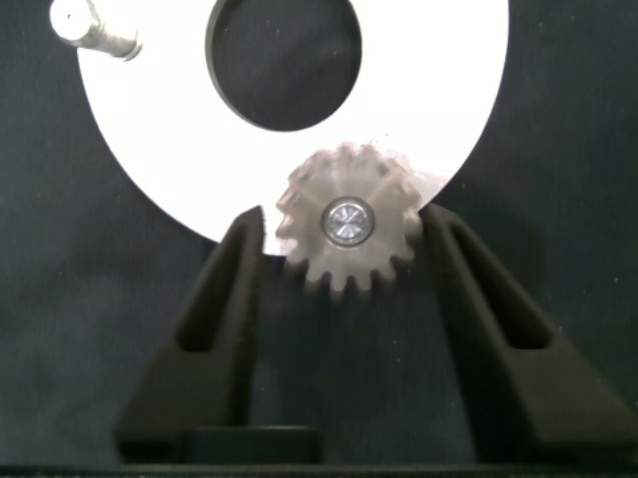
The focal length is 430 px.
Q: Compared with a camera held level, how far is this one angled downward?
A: 73 deg
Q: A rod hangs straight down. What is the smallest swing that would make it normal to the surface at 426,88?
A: 2 deg
